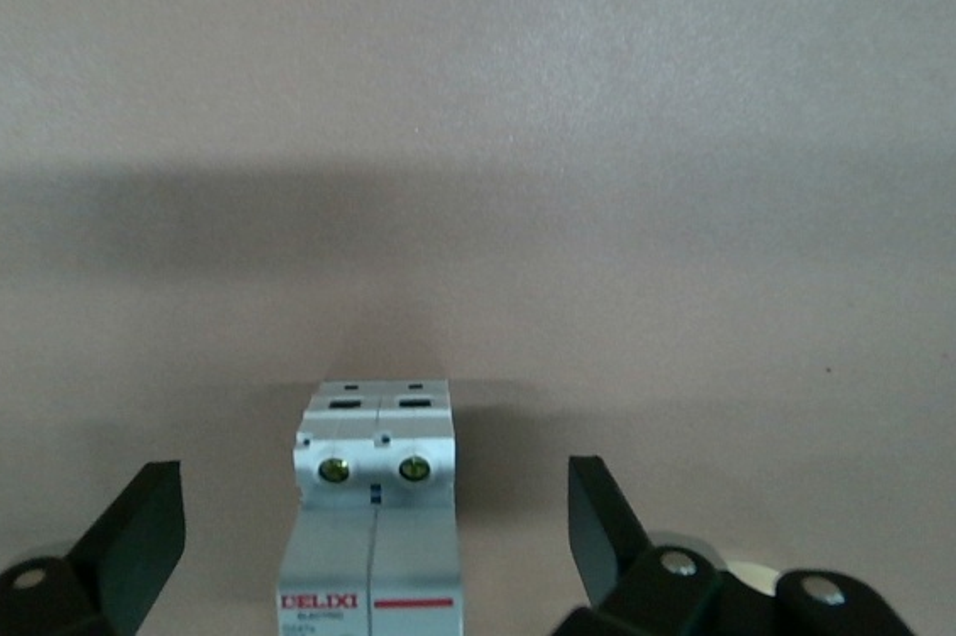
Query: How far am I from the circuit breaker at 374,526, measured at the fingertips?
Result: 2.4cm.
